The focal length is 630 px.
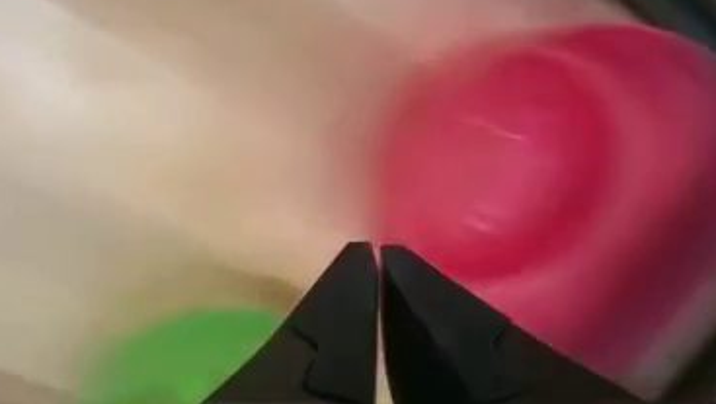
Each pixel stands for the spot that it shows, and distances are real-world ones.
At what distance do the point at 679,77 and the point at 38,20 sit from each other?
21.3cm

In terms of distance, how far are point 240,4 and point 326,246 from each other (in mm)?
87

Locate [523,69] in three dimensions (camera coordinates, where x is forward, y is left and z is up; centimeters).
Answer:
(21.6, -5.6, 4.5)

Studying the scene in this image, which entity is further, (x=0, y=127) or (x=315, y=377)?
(x=0, y=127)

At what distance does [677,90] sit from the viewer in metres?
0.23

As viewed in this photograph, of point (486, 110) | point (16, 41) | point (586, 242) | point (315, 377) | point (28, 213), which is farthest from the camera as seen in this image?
point (586, 242)

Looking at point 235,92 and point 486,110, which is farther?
point 486,110

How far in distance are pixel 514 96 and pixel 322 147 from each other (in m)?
0.07

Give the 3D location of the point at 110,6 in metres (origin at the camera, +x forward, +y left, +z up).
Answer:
(0.175, 0.071, 0.056)

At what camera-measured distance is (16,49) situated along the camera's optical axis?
0.569ft

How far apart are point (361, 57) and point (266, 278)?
3.26 inches

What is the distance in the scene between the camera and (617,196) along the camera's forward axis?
244mm

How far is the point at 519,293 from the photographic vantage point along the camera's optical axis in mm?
249

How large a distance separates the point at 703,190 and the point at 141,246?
20.9 cm

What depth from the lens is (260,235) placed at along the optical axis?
215 mm

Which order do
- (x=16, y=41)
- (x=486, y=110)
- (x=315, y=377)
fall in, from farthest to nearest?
(x=486, y=110) → (x=16, y=41) → (x=315, y=377)

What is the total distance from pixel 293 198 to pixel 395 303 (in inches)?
4.92

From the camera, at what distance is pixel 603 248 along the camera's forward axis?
0.25 metres

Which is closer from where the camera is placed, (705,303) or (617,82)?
(617,82)

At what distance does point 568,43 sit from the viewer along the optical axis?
0.22 metres

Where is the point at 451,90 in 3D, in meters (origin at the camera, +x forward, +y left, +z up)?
(0.212, -0.031, 0.037)

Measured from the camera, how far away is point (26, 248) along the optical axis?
19.7cm

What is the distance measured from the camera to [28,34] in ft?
0.57
